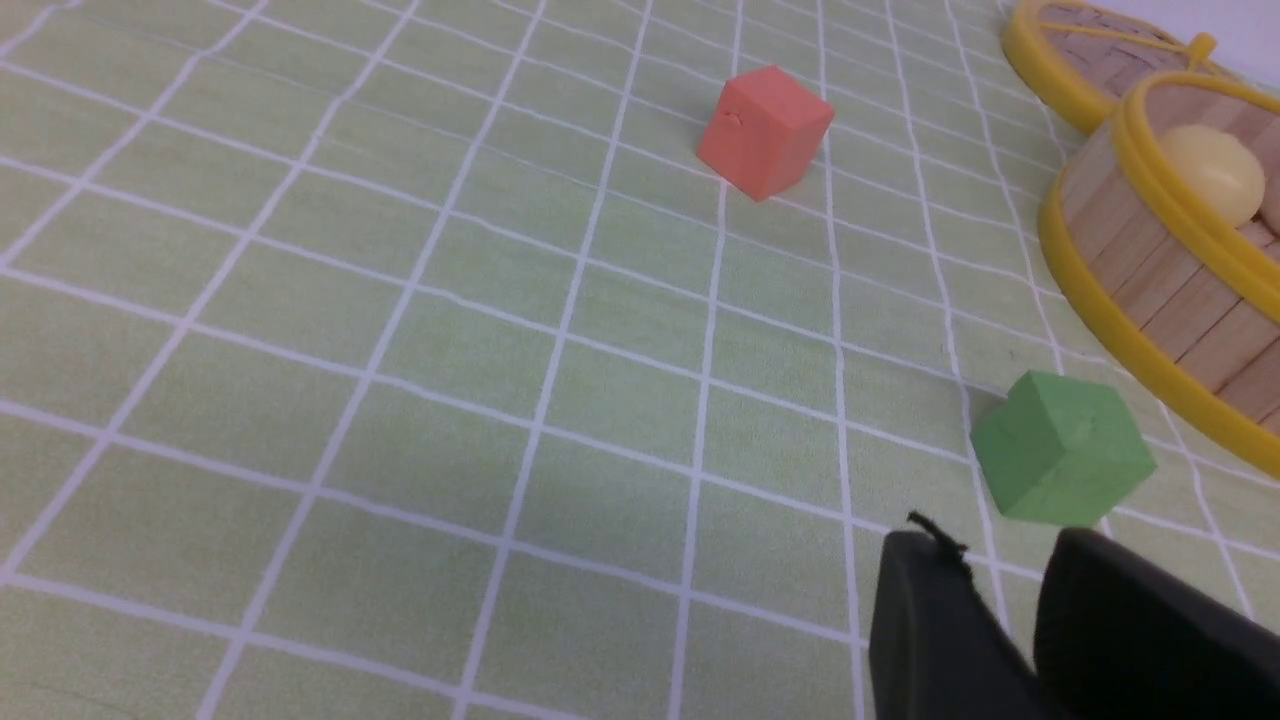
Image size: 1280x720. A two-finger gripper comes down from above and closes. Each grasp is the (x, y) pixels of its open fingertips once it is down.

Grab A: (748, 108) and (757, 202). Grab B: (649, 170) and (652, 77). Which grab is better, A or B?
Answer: A

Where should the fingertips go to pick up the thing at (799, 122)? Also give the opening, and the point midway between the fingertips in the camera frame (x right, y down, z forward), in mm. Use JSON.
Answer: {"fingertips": [[705, 113], [808, 192]], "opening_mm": 57, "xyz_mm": [46, -91, 375]}

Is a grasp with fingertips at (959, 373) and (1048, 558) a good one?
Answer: Yes

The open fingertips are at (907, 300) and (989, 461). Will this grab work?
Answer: No

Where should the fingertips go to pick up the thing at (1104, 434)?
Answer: [[957, 450], [1133, 507]]

